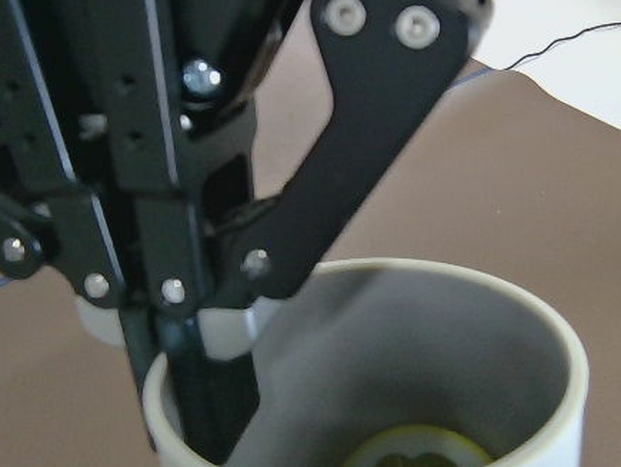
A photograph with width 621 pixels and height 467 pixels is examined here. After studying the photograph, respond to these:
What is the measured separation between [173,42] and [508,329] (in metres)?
0.091

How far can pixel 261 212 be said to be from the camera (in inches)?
5.13

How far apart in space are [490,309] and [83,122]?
3.72 inches

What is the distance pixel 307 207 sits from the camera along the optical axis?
122mm

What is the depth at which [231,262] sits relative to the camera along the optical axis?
133 millimetres

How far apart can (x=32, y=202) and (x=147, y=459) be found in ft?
1.037

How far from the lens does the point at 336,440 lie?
0.175m

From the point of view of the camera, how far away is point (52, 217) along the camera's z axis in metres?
0.137

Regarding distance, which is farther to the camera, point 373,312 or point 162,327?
point 373,312

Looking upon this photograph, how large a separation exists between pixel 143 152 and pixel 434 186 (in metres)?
0.519

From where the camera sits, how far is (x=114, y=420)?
1.443ft

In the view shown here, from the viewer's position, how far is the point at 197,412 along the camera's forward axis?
152mm

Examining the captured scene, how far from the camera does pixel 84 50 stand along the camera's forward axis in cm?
12.0

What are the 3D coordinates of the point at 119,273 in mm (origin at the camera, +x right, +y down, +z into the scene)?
(-40, 8, 139)

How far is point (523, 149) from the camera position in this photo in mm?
658

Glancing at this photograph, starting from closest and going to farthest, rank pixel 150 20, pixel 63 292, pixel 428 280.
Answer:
pixel 150 20 → pixel 428 280 → pixel 63 292

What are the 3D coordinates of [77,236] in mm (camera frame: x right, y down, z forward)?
(-47, 1, 136)

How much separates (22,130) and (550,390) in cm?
11.6

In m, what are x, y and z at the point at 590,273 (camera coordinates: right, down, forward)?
(0.224, 0.032, 0.529)

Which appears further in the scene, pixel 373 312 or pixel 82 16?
pixel 373 312

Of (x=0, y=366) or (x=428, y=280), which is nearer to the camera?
(x=428, y=280)

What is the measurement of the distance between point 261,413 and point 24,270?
7.2cm

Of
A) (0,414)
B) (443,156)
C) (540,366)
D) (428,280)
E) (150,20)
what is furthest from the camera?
(443,156)
